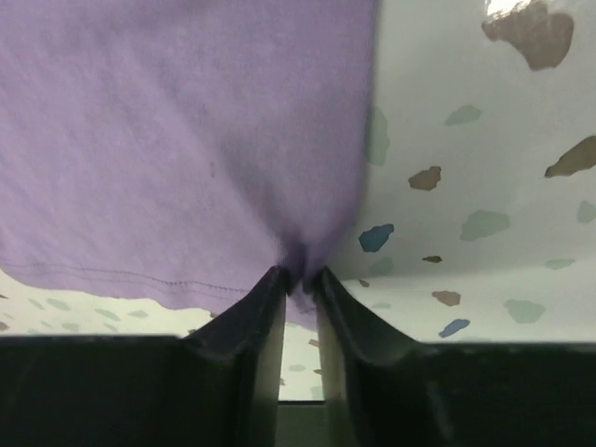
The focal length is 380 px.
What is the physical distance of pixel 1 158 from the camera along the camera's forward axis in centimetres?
14.7

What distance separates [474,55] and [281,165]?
0.060 metres

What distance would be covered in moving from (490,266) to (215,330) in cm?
9.6

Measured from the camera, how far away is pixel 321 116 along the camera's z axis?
10.4 centimetres

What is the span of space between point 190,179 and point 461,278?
0.338 ft

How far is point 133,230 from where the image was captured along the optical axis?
0.519 feet

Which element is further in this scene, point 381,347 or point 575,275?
point 575,275

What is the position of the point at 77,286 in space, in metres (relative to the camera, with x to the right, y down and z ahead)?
(-0.120, 0.034, 0.203)

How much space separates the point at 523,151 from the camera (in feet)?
0.322

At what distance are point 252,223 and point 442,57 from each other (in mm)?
80

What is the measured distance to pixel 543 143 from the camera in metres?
0.095

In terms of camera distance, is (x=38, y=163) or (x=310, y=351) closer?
(x=38, y=163)

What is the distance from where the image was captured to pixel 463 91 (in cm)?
9.2

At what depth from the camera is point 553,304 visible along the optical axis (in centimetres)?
13.1

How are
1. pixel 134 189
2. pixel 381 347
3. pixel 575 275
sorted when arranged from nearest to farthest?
pixel 381 347, pixel 575 275, pixel 134 189

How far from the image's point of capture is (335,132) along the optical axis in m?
0.107

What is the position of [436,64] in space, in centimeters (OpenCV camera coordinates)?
(3.4, -3.8, 9.0)

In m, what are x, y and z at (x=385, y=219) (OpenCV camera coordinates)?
(0.029, -0.001, 0.125)

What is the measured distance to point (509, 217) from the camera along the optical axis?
0.113 m

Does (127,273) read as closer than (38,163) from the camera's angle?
No

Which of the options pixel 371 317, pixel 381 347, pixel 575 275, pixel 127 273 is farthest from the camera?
pixel 127 273

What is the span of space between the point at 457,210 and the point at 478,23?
53mm

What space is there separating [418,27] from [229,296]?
0.434 ft
